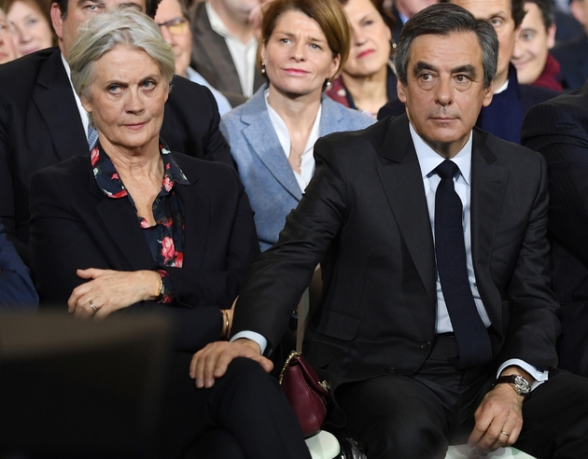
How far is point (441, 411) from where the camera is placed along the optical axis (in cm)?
469

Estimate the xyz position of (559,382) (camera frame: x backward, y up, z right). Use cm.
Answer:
(-483, -40, 69)

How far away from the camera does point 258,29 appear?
29.4 ft

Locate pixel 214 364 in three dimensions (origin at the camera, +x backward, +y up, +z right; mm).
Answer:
(-4277, -311, -184)

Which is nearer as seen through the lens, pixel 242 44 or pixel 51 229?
pixel 51 229

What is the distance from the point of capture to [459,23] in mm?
5055

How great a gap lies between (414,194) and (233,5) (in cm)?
544

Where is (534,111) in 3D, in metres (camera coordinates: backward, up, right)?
(-5.68, 0.36, 0.74)

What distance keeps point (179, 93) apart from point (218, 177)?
47.3 inches

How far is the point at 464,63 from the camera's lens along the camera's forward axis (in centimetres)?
502

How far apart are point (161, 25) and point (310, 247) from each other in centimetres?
377

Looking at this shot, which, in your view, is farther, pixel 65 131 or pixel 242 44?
pixel 242 44

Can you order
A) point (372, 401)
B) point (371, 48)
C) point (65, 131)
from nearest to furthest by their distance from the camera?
point (372, 401)
point (65, 131)
point (371, 48)

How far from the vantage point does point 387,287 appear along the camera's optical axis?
4.85m

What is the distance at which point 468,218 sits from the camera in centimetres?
501

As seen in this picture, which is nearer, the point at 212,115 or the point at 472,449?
the point at 472,449

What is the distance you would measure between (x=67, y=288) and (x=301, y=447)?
0.99 m

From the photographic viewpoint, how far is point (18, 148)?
582 centimetres

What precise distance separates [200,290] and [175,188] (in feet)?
1.54

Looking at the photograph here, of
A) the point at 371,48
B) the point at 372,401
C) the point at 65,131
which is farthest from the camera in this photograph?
the point at 371,48

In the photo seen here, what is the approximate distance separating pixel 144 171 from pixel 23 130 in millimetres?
744

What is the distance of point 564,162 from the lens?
542 cm

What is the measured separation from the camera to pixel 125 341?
2135 mm
